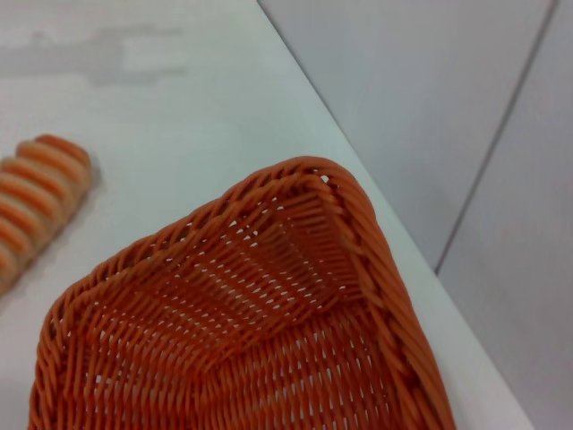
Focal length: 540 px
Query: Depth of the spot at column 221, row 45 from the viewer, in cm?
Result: 60.0
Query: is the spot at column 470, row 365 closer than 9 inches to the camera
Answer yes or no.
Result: no
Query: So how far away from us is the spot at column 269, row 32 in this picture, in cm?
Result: 62.2
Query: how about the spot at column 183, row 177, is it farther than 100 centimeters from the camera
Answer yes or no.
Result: no
